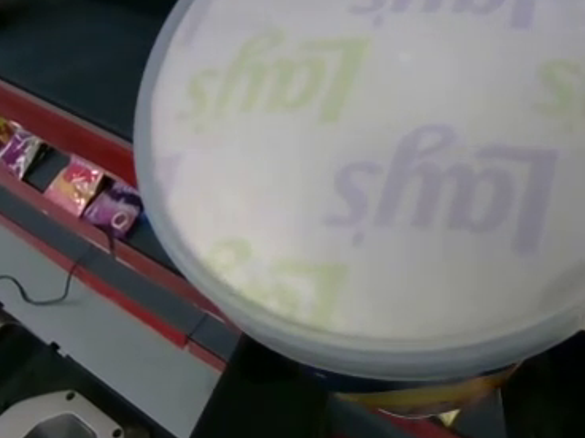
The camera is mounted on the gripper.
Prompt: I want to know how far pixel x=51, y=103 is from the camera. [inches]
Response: 21.6

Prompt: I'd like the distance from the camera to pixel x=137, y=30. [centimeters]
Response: 59.6

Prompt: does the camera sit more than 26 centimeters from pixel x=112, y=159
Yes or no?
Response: Yes

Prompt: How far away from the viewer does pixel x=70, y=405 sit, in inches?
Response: 18.6

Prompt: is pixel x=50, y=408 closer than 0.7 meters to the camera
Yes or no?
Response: Yes

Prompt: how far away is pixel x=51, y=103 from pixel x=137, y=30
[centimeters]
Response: 12.2

